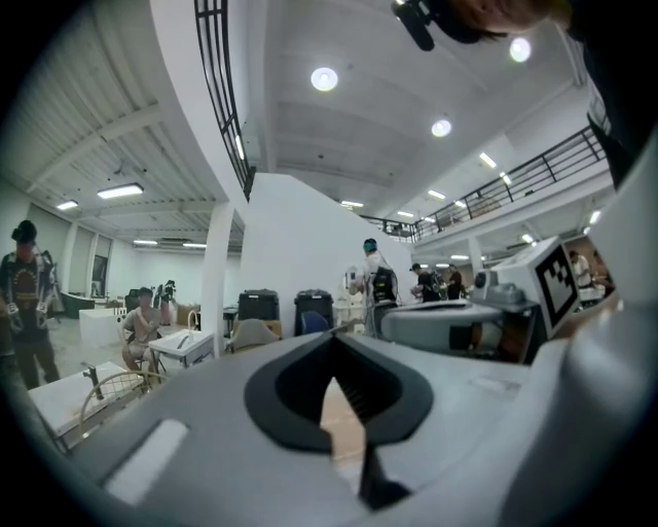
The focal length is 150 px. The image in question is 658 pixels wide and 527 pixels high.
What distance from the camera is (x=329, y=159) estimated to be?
17.528ft

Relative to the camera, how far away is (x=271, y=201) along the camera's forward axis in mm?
3074

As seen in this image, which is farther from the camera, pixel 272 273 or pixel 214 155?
pixel 272 273

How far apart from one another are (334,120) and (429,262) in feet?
22.891

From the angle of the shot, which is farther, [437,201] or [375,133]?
[437,201]

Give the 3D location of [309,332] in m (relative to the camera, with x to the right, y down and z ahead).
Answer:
(-0.234, 0.884, 1.660)

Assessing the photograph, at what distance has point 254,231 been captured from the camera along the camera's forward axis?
112.46 inches

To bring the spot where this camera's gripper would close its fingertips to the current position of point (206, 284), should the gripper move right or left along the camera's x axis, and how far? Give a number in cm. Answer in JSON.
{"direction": "left", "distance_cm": 162.4}

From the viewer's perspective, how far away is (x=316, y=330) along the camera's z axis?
176.7 centimetres

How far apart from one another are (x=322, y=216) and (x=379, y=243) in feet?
4.966

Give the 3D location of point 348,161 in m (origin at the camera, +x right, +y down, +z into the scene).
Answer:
(0.679, -3.668, 5.413)

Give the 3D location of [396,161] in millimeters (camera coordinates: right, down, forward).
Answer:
(2566, -3702, 5217)

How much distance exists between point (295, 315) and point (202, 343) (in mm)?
1280

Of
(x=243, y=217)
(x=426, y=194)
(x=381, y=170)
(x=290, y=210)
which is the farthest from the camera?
(x=426, y=194)

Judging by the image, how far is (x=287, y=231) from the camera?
9.970 feet

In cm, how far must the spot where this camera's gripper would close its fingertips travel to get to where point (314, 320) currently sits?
190.1

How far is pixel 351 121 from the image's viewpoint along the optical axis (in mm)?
3815

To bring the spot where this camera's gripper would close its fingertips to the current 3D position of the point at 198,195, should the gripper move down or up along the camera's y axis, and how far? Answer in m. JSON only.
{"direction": "up", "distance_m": 1.080}

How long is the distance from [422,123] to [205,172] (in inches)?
223.67

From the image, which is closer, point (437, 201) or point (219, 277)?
point (219, 277)

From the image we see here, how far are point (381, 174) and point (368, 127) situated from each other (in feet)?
7.767

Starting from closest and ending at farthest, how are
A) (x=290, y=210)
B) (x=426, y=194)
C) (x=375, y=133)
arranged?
(x=290, y=210) → (x=375, y=133) → (x=426, y=194)

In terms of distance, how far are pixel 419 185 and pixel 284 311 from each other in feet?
22.522

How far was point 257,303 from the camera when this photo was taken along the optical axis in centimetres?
195.7

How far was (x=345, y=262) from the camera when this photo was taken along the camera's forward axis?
3279 mm

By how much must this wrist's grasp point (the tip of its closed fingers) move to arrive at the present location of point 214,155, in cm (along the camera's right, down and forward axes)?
(-126.8, -114.3, 116.2)

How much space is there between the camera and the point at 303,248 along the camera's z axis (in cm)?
307.0
